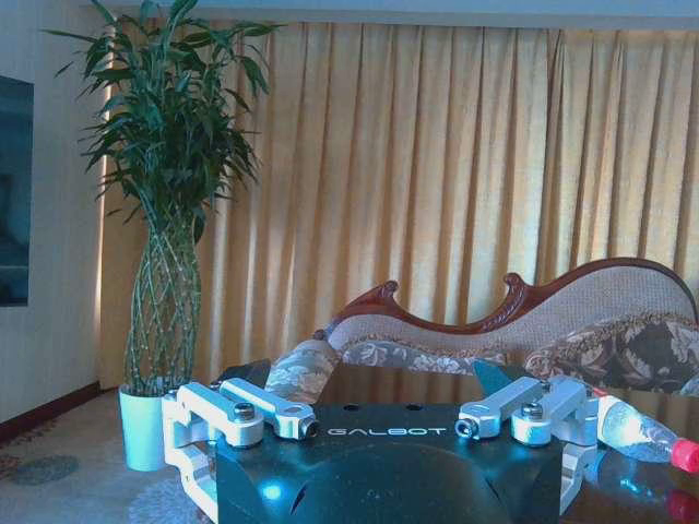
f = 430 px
<question>What's the depth to the point at (203, 299)?</question>
<answer>About 8.6 ft.</answer>
<question>how far apart the point at (542, 139) and the point at (62, 263)</question>
<answer>Close to 9.1 ft.</answer>
<question>Camera-to-point at (415, 170) range?</question>
<answer>Roughly 8.3 ft.</answer>
<question>I'd like the distance from the camera to the point at (62, 263).</question>
<answer>I'd estimate 7.8 ft.</answer>
<question>Checking: how far is the point at (513, 304) from the point at (203, 299)?</question>
<answer>About 5.8 ft.</answer>
<question>Please compute the straight-line distance between the point at (415, 170) and the point at (597, 484).</question>
<answer>Just about 7.2 ft.</answer>
<question>From where the camera is, is the point at (597, 484) the more distant one compared to the point at (542, 139)? Yes or no?</question>
<answer>no</answer>
<question>If I'm looking through this camera, how far away is the point at (597, 79)?</question>
<answer>Its depth is about 8.0 ft.</answer>
